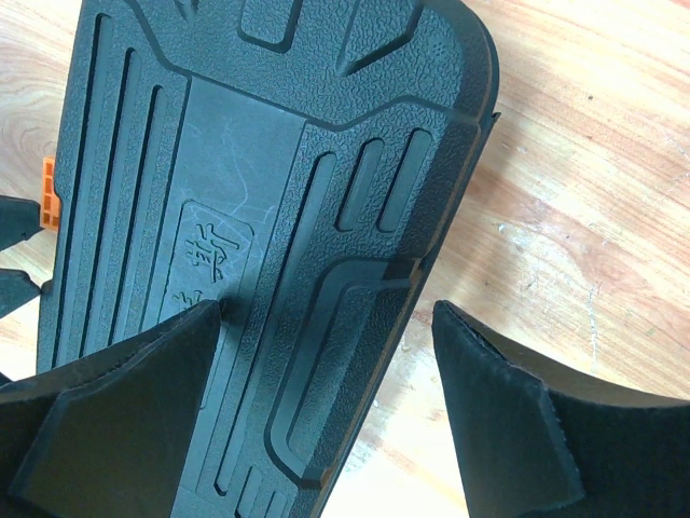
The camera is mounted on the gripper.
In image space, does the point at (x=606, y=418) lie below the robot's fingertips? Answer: yes
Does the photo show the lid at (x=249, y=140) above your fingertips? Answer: yes
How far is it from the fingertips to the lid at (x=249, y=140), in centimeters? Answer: 6.3 cm
